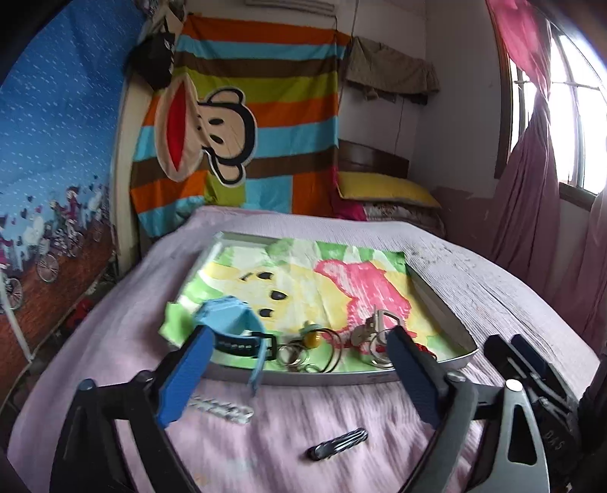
[request] What's the camera depth reading for the surface at 322,387? In m, please. Round it. Just the number.
[reply] 0.19
[request] Report the depth value at the surface at 303,368. In m, please. Round it. Just the number.
[reply] 0.21
[request] In this picture, how far from the camera is the surface at 239,70? In m, please. Round it. Just the number.
[reply] 1.13
[request] Need depth of the surface at 270,92 from the camera. In m, please. Round it. Just the number.
[reply] 1.26
